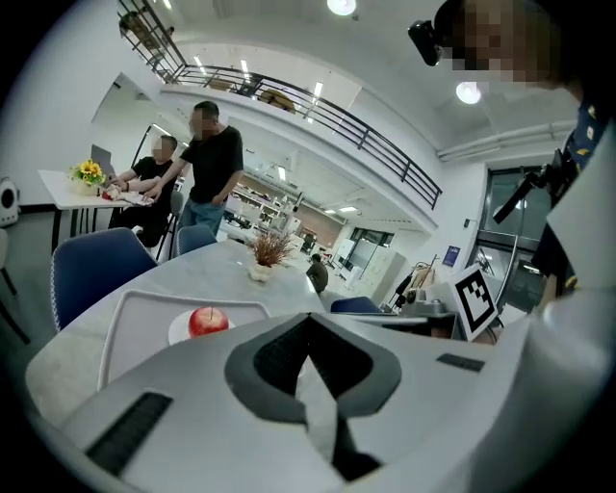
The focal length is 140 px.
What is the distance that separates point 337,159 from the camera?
2372mm

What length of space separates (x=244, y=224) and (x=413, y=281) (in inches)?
196.83

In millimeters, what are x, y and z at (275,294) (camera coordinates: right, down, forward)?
(-136, 215, 605)

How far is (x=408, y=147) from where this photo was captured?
2.71m

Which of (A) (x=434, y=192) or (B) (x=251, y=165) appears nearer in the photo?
(B) (x=251, y=165)

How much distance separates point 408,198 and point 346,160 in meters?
1.57

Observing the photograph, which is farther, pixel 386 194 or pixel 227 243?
pixel 386 194

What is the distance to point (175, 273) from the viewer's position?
1.237 ft

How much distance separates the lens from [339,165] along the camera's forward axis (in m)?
2.40

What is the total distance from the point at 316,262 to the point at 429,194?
3.32 m

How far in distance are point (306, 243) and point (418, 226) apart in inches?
139.96

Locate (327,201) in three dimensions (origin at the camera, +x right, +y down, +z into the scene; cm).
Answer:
(72.6, -152.0, 497.7)

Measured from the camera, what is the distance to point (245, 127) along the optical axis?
2398mm

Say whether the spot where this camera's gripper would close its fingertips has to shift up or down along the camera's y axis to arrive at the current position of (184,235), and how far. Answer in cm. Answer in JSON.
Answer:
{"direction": "up", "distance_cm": 9.5}

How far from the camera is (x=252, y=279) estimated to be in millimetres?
623

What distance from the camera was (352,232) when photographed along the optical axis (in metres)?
5.52

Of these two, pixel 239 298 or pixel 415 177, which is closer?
pixel 239 298

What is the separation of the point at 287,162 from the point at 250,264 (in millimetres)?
3835

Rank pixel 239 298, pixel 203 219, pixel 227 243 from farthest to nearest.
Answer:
1. pixel 203 219
2. pixel 227 243
3. pixel 239 298

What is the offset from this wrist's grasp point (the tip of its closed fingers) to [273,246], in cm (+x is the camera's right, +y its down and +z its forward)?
(-14.7, -4.4, 48.8)

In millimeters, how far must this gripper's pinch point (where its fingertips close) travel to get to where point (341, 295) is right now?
3990

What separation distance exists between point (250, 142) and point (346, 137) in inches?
102.56

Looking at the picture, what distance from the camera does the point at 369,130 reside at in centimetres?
246.1

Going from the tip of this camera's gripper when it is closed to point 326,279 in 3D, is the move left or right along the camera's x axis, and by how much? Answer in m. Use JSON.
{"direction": "right", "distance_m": 0.369}

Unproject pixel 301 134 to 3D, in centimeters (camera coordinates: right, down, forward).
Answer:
(-9.4, -195.0, 220.4)

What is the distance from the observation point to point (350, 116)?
2340 millimetres

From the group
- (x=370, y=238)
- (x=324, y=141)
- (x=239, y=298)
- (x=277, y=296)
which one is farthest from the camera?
(x=370, y=238)
